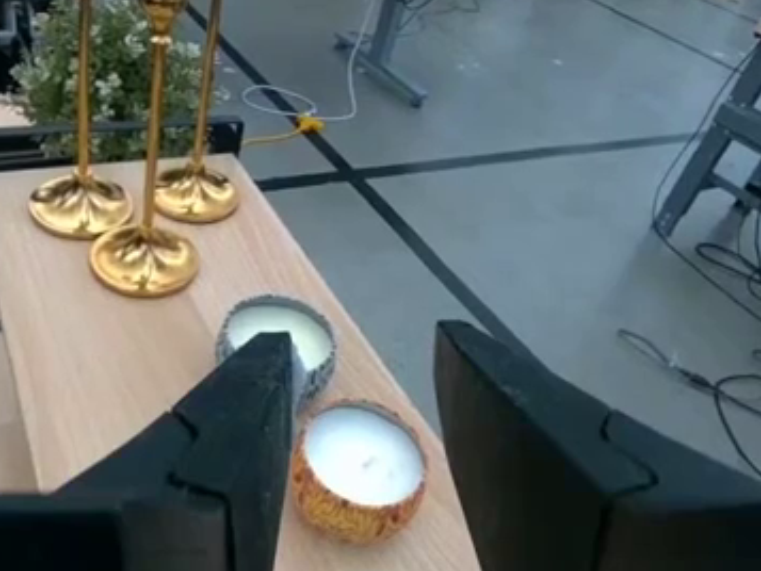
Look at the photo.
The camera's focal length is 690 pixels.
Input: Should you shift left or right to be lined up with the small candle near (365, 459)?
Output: right
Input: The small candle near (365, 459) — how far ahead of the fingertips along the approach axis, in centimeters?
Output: 15.6 centimeters
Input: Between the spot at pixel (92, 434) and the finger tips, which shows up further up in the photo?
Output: the finger tips
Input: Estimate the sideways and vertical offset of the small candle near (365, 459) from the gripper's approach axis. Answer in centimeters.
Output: right 2.0 centimeters, down 14.6 centimeters
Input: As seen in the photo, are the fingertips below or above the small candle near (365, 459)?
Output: above
